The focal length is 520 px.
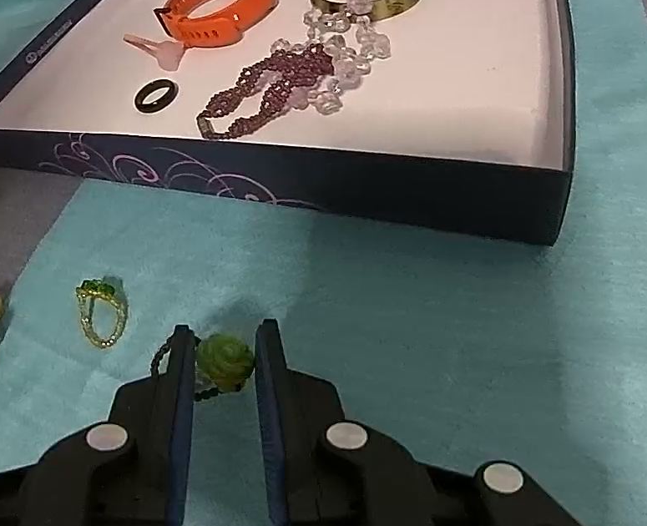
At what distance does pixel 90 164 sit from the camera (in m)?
0.199

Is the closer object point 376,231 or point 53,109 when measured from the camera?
point 376,231

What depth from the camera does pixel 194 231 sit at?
181mm

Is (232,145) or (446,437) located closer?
(446,437)

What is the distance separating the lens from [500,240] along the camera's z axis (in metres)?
0.151

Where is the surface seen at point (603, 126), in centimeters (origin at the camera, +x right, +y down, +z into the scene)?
(10.7, -4.7, 16.6)

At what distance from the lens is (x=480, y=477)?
2.94 inches

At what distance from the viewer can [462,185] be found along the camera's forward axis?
137 mm

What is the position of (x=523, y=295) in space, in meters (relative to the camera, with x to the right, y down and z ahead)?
(0.058, 0.010, 0.139)

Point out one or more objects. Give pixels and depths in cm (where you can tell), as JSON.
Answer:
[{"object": "green stone", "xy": [101, 314], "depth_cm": 16.8}, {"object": "navy tray", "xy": [259, 180], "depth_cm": 16.8}, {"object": "green-bead ring", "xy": [224, 362]}]

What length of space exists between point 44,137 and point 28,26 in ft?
0.894

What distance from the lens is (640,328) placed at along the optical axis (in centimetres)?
12.4

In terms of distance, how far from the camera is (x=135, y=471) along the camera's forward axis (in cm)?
7.4

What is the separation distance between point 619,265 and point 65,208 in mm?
218

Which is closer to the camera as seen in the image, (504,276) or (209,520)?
(209,520)

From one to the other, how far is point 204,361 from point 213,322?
0.097ft

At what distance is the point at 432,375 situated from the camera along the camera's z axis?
0.436ft

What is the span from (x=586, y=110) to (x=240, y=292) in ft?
0.475
